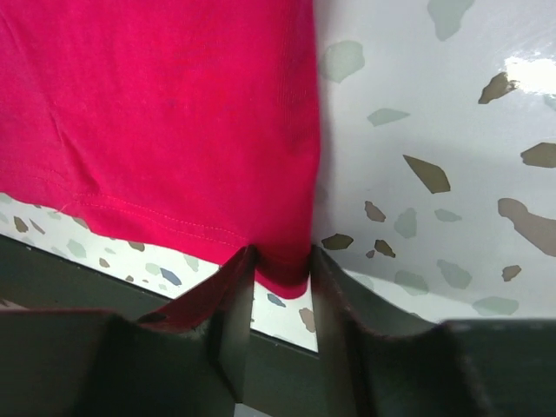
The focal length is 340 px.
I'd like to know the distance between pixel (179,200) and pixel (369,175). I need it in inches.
3.3 inches
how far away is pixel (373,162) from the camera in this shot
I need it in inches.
4.5 inches
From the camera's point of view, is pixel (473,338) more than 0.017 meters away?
Yes
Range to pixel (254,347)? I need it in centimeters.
22.1 centimeters
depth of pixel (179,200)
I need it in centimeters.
15.1 centimeters
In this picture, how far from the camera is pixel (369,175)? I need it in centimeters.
11.7 centimeters
